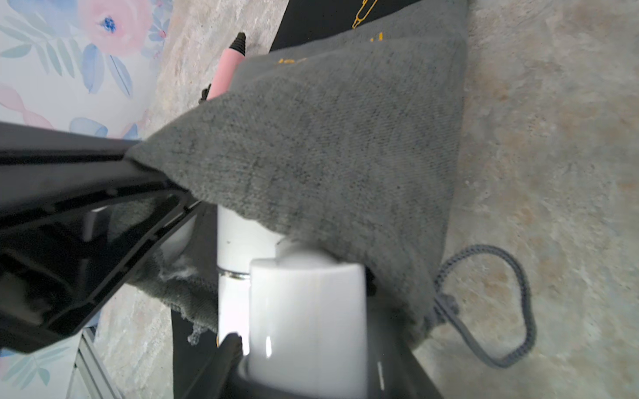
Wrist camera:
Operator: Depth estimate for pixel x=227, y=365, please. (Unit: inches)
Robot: 2.8 in
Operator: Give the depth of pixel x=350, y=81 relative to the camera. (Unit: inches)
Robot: 4.6 in
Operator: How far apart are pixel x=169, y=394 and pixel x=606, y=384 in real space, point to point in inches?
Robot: 18.0 in
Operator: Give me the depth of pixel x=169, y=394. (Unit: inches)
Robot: 16.0 in
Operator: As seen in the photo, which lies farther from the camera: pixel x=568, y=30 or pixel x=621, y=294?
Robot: Pixel x=568, y=30
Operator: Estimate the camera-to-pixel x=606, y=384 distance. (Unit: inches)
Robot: 6.5 in
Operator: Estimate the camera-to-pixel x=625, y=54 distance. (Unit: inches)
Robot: 6.8 in
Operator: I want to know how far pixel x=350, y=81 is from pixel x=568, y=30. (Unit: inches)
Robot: 7.1 in
